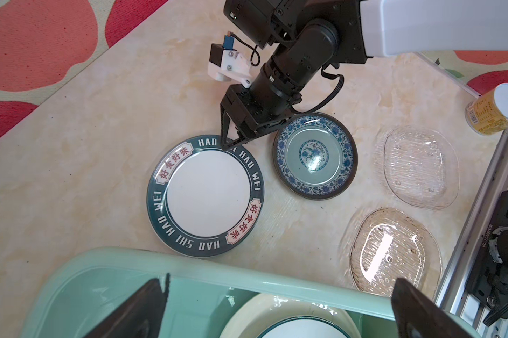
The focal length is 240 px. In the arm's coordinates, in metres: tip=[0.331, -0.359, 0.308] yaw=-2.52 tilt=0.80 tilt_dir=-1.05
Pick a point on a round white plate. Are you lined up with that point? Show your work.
Round white plate: pixel (206, 196)
Where the gripper would land if lowered vertically: (260, 254)
Error right in the picture: about -0.089 m
Error up in the picture: about 0.083 m
Picture right, in the arm's axes = (cos(yaw), sin(yaw)) = (cos(-2.52), sin(-2.52)) = (-0.813, -0.582)
Picture up, in the arm's axes = (-sin(yaw), cos(yaw)) = (0.582, -0.813)
Move = error right * picture right + error up * picture up = -0.089 * (-0.813, -0.582) + 0.083 * (0.582, -0.813) = (0.121, -0.016) m
Target = tip + move = (0.331, -0.359) + (0.121, -0.016) = (0.452, -0.375) m
Distance to move = sqrt(0.121^2 + (-0.016)^2) = 0.122 m
Lined up (within 0.02 m)? 0.122 >= 0.02, so no
